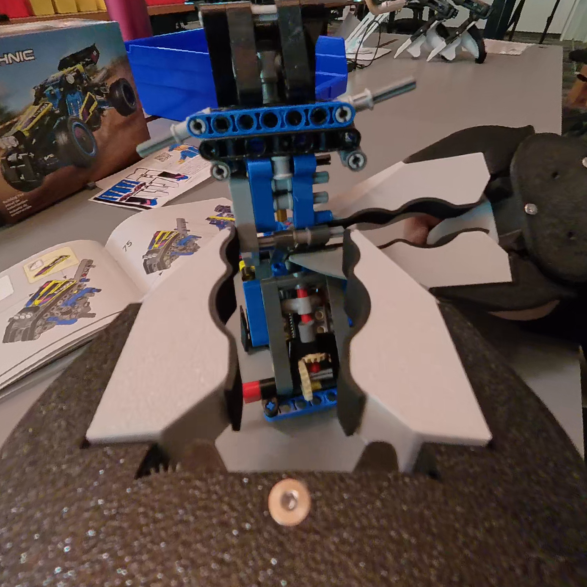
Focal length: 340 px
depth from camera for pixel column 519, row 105 About 663 mm.
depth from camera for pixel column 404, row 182 About 156 mm.
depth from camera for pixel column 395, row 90 About 130 mm.
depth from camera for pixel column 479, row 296 About 156 mm.
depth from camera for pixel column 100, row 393 About 71 mm.
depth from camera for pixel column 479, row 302 About 156 mm.
